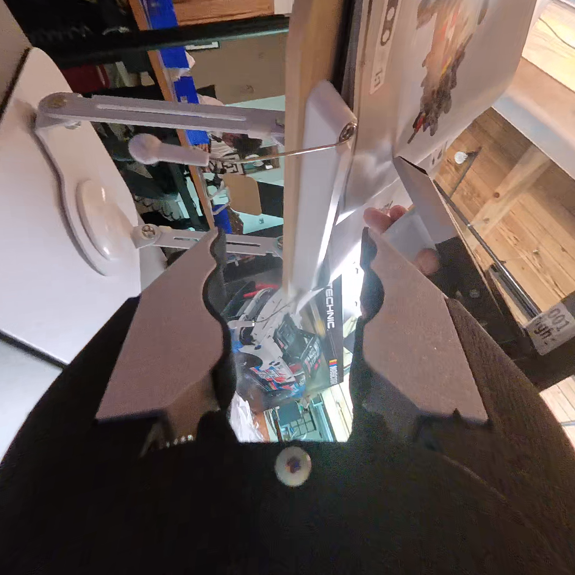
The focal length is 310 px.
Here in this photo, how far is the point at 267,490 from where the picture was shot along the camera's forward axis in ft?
0.167

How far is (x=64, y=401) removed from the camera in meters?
0.067

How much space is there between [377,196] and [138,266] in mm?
249

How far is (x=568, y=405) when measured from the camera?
2.869m

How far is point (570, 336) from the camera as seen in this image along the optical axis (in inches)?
7.57

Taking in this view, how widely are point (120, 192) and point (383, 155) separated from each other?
0.266m

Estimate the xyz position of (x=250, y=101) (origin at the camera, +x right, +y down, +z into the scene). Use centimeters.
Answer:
(-53.4, -275.5, 422.6)

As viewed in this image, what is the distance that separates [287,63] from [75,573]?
0.519ft

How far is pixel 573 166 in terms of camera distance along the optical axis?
58.79 inches

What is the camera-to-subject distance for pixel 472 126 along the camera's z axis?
9.023 ft

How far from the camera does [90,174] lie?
24.5 centimetres

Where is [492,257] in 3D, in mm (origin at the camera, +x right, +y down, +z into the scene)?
(2015, -319, 2925)

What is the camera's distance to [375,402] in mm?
73

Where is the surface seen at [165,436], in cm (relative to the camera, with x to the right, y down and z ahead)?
(-2.5, 3.0, 6.6)

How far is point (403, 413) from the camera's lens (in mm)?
67

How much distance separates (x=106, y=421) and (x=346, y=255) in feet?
0.867

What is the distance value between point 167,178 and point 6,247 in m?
1.720

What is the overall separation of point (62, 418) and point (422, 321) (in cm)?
8.5
